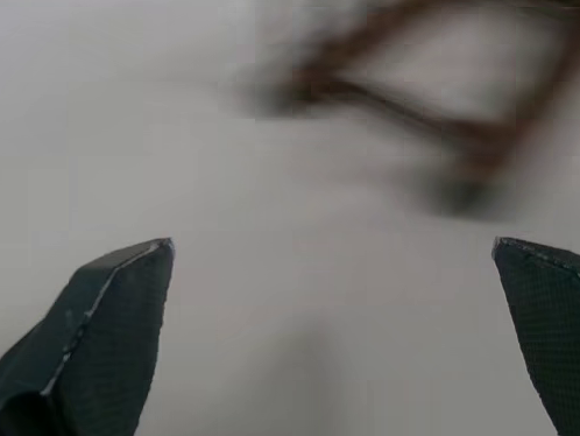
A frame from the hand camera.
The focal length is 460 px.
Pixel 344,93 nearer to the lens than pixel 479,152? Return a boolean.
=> false
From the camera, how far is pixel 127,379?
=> 0.07 m
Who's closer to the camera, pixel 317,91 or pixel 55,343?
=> pixel 55,343
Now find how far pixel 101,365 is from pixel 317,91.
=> 0.18 m
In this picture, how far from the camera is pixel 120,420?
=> 0.07 m
